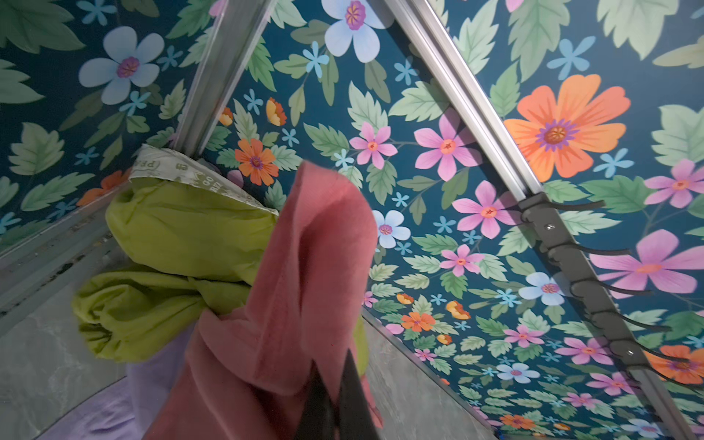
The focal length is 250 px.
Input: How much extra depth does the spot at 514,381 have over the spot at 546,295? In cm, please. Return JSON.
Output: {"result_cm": 18.0}
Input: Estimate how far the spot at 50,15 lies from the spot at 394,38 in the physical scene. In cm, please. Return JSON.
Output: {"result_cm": 29.6}
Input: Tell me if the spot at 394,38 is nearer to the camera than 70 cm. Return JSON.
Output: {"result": true}
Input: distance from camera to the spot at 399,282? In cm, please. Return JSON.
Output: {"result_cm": 53.3}
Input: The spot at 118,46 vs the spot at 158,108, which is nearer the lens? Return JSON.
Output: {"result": "spot at 118,46"}
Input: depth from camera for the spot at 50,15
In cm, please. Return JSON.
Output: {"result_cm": 17.0}
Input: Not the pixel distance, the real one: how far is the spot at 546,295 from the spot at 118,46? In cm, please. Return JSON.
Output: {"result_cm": 67.3}
